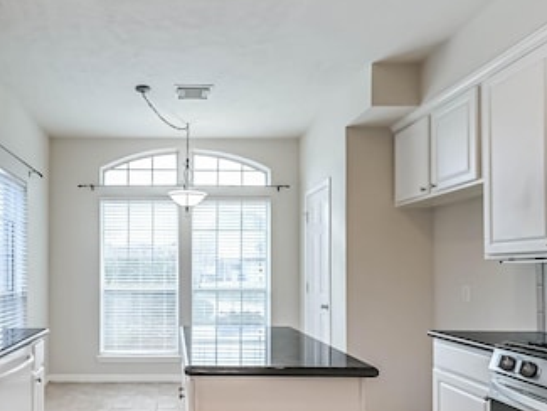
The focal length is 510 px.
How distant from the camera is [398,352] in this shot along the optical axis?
14.1 ft

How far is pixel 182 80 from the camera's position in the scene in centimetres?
406

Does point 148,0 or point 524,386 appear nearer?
point 524,386

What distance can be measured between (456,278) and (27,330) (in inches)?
124

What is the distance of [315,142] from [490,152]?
7.60 ft

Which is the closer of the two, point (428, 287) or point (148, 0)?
point (148, 0)

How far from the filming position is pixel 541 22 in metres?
3.01

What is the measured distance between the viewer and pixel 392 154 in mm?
4516

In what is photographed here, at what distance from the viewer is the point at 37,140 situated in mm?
4944

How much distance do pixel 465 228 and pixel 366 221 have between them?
708mm

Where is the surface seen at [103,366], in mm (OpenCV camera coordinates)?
(-1883, 1790, 5313)

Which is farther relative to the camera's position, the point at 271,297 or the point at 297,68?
the point at 271,297

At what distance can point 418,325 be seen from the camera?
14.4ft

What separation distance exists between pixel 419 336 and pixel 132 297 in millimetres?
2985

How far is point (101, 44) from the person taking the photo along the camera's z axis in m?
3.34

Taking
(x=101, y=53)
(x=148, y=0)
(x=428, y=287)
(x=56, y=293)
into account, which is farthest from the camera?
(x=56, y=293)

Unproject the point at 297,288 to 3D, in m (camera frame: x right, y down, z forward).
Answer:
(0.24, 0.95, 5.84)

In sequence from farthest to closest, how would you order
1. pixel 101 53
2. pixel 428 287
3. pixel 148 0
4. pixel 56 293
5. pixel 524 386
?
pixel 56 293 > pixel 428 287 > pixel 101 53 > pixel 148 0 > pixel 524 386

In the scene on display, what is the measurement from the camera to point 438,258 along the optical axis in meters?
4.42

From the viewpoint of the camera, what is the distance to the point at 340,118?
4581 millimetres

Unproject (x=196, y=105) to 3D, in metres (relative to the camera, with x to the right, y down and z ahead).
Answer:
(-0.72, -0.90, 4.70)

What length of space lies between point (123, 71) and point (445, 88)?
7.27 feet

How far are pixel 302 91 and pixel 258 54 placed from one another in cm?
91
